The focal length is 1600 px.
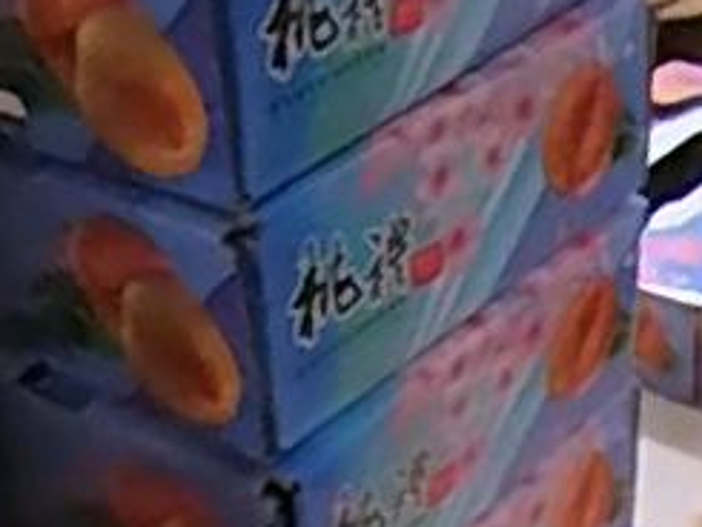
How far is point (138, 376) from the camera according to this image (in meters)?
0.558

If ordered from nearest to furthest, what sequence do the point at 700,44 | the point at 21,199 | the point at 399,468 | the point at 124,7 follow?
the point at 124,7
the point at 21,199
the point at 399,468
the point at 700,44

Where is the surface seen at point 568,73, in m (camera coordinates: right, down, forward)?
(0.084, -0.074, 0.615)

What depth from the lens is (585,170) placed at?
64.7 centimetres

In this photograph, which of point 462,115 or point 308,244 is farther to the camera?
point 462,115

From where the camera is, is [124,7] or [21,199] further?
[21,199]

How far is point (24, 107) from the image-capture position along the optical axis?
0.536 metres

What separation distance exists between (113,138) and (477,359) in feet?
0.572

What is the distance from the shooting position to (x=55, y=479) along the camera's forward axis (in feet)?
1.976

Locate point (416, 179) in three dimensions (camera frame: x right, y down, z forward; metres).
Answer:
(0.023, -0.030, 0.557)

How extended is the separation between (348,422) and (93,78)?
152mm

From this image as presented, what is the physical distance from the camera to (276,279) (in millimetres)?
505

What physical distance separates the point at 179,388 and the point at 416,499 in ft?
0.394

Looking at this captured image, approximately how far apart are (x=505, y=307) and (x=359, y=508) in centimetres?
10.5

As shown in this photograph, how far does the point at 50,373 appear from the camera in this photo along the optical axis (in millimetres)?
590

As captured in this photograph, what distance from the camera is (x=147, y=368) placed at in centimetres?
54.8

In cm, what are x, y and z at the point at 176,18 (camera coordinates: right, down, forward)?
(-5.1, -7.1, 45.9)

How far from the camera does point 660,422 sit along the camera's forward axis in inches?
46.01

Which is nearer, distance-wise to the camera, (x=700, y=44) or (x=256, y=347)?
(x=256, y=347)

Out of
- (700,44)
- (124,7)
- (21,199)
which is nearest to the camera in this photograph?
(124,7)

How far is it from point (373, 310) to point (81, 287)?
0.103m

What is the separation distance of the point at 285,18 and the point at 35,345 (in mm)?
179

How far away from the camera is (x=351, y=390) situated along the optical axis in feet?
1.842
